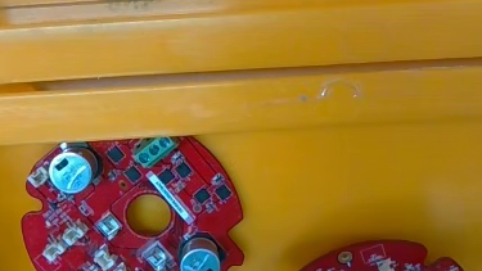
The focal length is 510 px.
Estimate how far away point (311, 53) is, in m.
0.133
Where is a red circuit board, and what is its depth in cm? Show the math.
Location: (202, 194)
Endpoints: (23, 235), (229, 230)
Size in the image = sqrt((229 - 23)^2 + (235 - 230)^2) = 206 px
True size: about 8.7 cm
Distance from the camera = focal length * true size / size in the image = 510 * 8.7 / 206 = 21.5 cm
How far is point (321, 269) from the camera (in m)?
0.217
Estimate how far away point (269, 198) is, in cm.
21.8
